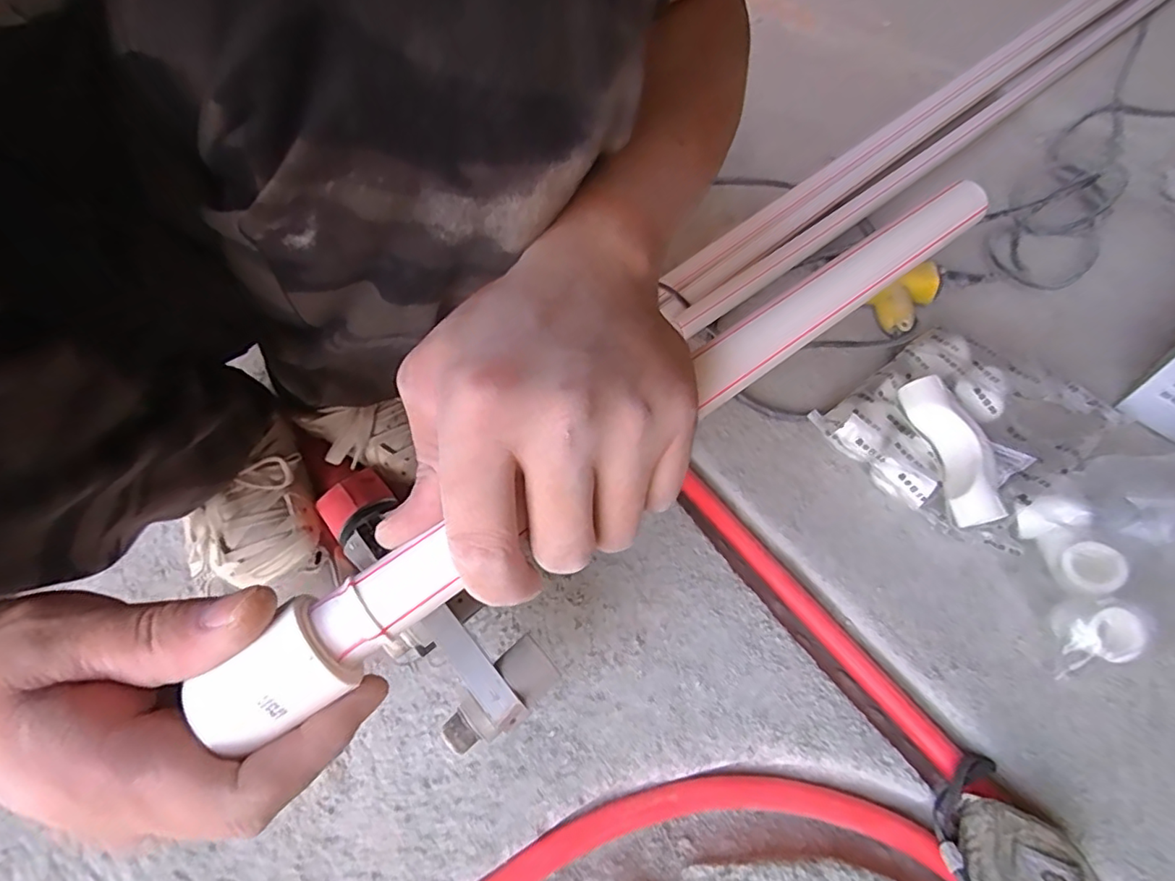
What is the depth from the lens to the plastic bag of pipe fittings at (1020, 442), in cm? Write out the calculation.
Edges: (836, 406), (1019, 553)
True span across the view ~ 20.4 cm
Apparent span = sqrt((1019 - 836)**2 + (553 - 406)**2) = 235 px
Focal length ~ 570 px
Depth = focal length * true span / apparent span = 570 * 20.4 / 235 = 49.5 cm
